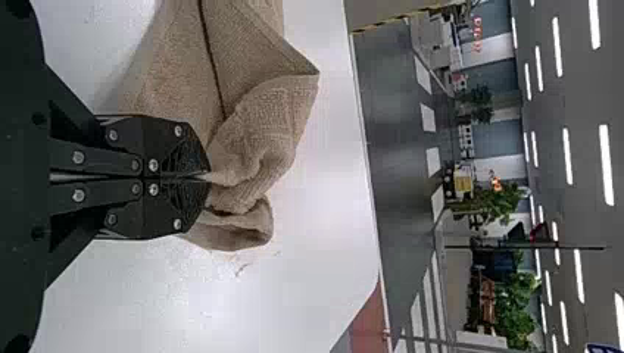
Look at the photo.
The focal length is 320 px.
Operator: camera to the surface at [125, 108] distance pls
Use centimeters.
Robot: It's roughly 18.7 cm from the lens.
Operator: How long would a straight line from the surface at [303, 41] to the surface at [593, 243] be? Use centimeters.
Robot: ~759.9 cm
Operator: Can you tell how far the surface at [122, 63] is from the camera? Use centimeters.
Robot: The depth is 18.8 cm.
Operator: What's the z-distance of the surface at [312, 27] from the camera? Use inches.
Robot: 16.2 in from the camera.
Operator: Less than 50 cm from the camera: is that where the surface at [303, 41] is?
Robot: Yes
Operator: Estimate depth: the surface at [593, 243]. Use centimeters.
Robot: Close to 582.7 cm.
